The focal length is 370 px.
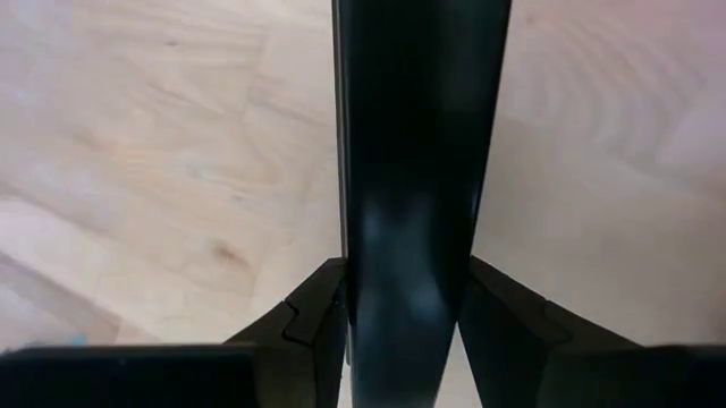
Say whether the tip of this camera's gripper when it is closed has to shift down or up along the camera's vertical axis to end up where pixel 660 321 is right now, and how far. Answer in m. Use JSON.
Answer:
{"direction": "down", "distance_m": 0.028}

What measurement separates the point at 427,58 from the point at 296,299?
2.08 inches

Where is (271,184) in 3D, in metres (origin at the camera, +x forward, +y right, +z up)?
(0.183, -0.046, 0.011)

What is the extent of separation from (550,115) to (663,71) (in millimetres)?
38

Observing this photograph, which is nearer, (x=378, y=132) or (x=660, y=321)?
(x=378, y=132)

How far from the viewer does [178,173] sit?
0.649 feet

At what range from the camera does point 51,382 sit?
0.117 ft

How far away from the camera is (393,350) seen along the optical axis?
10.9 centimetres

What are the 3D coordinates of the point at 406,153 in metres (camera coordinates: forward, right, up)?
(0.075, 0.009, 0.011)

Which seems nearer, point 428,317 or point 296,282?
point 428,317

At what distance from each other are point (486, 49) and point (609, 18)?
0.335 feet

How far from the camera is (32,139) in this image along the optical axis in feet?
0.73

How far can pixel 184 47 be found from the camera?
0.596 ft

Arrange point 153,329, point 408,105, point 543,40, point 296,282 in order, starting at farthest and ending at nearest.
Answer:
point 153,329, point 296,282, point 543,40, point 408,105

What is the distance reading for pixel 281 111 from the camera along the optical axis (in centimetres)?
17.4

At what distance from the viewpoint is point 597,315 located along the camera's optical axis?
153 mm

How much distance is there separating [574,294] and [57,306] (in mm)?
312

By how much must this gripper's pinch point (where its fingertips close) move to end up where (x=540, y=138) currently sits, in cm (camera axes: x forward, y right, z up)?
(3.7, 6.0, 4.5)

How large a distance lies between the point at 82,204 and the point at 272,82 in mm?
149

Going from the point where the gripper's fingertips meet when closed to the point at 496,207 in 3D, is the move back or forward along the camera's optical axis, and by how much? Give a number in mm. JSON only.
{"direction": "forward", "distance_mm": 47}

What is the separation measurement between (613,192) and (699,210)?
0.03 m

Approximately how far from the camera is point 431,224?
0.08 m

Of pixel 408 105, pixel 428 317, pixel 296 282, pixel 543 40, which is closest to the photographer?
pixel 408 105

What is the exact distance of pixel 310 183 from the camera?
177mm

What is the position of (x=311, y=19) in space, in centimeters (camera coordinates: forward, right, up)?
(16.2, -2.3, 8.2)

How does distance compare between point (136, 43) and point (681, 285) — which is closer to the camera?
point (681, 285)

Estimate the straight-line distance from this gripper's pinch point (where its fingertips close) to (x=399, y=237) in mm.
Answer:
26
